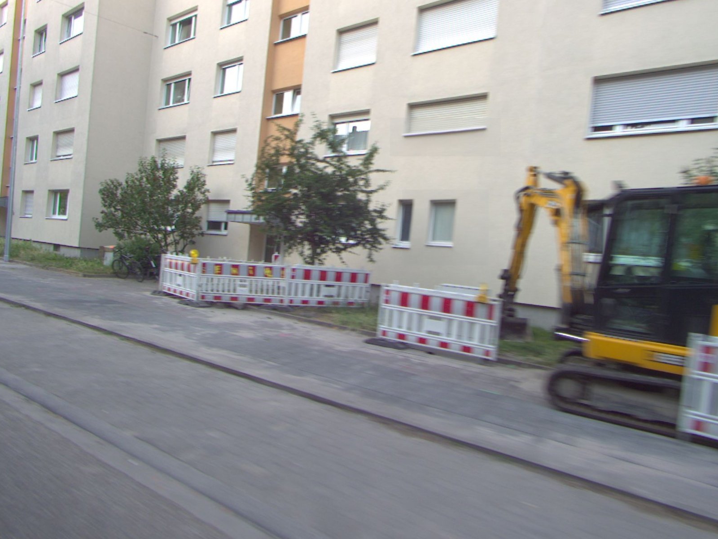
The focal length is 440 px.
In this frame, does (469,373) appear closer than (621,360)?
No

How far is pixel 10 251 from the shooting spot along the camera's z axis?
18179mm

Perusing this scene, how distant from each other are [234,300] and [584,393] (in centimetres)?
788

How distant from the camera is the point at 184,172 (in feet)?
64.7

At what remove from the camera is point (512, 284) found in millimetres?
8977

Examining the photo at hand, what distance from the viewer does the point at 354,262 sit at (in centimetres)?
1412

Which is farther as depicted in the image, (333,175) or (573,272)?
(333,175)

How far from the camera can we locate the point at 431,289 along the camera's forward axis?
1255cm

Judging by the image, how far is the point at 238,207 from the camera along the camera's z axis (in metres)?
17.5

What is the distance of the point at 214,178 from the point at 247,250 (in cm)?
367

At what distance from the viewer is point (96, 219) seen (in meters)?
20.3

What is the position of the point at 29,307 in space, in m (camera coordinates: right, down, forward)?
(-6.34, 0.71, 8.46)

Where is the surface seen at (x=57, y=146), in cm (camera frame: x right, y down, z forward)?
(-1495, -586, 2206)

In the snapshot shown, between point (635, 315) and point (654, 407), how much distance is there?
1.26 metres

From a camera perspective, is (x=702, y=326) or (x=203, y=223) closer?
(x=702, y=326)

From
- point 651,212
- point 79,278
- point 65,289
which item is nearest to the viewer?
point 651,212

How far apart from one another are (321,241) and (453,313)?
206 inches

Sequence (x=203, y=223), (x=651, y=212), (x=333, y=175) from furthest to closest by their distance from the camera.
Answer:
1. (x=203, y=223)
2. (x=333, y=175)
3. (x=651, y=212)

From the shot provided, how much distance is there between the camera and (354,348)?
761 centimetres

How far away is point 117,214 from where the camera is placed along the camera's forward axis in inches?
675

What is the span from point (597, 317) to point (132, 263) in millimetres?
14444

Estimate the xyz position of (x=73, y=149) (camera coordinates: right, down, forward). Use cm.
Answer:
(-1321, -532, 2055)

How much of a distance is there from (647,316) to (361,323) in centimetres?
528
